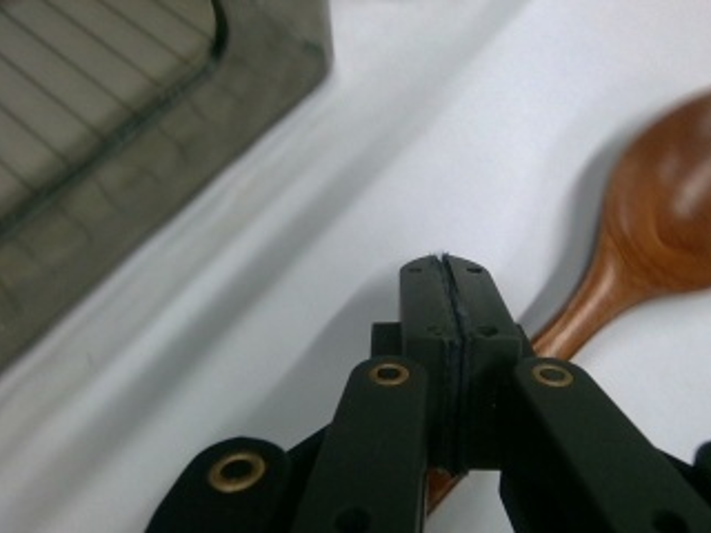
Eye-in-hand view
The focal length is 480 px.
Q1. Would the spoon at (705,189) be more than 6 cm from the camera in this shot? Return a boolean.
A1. True

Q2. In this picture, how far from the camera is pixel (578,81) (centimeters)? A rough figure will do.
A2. It's roughly 14 cm from the lens.

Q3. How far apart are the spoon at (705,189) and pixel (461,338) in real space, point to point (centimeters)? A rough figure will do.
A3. Approximately 6 cm.

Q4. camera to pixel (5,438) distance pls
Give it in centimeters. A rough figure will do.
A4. Close to 11 cm.

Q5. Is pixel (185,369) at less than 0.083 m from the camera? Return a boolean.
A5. False

